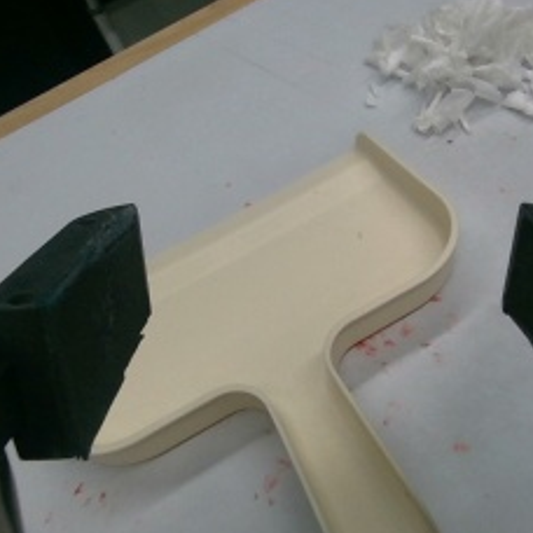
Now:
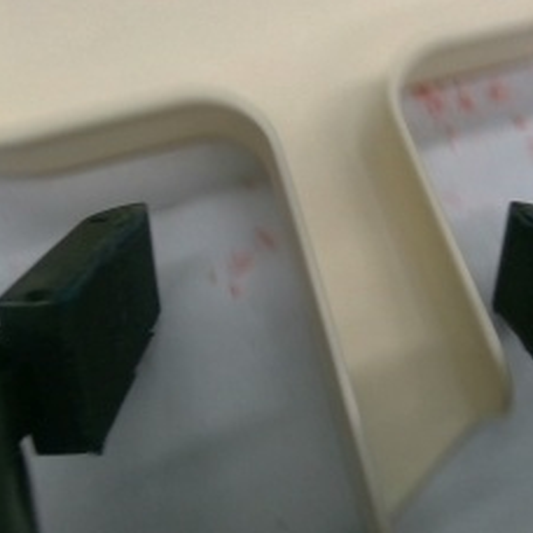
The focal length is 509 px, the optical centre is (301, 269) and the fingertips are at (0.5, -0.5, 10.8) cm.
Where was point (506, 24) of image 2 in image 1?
[395, 292]
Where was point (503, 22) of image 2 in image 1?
[393, 291]
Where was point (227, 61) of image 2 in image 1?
[243, 361]
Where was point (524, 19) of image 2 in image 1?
[406, 285]
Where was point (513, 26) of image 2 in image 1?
[400, 292]
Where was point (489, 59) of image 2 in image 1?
[400, 313]
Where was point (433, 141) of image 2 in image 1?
[374, 371]
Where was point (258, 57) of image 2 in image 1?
[258, 353]
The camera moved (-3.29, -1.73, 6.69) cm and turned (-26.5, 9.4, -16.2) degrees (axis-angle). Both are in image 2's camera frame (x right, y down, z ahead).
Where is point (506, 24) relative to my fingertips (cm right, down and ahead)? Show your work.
In image 1: (395, 292)
Lens distortion: small
Without the rotation = (395, 292) rotated by (26.5, -9.4, 16.2) degrees = (339, 64)
Disparity in x = 339 - 506 = -167 px
Pixels from centre = 339 - 301 = 38 px
Depth = (focal length * move right - pixels from centre * move ahead) / disparity = (509 * (-3.29) - 38 * 6.69) / (-167) = (-1674.61 - 254.22) / (-167) = -1928.83 / (-167) = 11.5 cm
Right of the camera = (x - centre x) * depth / focal length = (506 - 301) * 11.5 / 509 = 4.6 cm
Down from the camera = (y - centre y) * depth / focal length = (24 - 269) * 11.5 / 509 = -5.5 cm
Offset = (right, down, depth) - fingertips = (4.6, -5.5, 11.5) - (0.5, -0.5, 10.8) = (4.1, -5.0, 0.7) cm
Would the fingertips close on that exact spot? no
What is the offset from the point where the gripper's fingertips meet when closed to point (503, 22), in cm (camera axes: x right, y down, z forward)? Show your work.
In image 1: (393, 291)
Lens distortion: small
Without the rotation = (393, 291) rotated by (26.5, -9.4, 16.2) degrees = (337, 62)
Disparity in x = 337 - 503 = -166 px
Pixels from centre = 337 - 301 = 36 px
Depth = (focal length * move right - pixels from centre * move ahead) / disparity = (509 * (-3.29) - 36 * 6.69) / (-166) = (-1674.61 - 240.84) / (-166) = -1915.45 / (-166) = 11.5 cm
Right of the camera = (x - centre x) * depth / focal length = (503 - 301) * 11.5 / 509 = 4.6 cm
Down from the camera = (y - centre y) * depth / focal length = (22 - 269) * 11.5 / 509 = -5.6 cm
Offset = (right, down, depth) - fingertips = (4.6, -5.6, 11.5) - (0.5, -0.5, 10.8) = (4.1, -5.1, 0.7) cm
Would the fingertips close on that exact spot? no
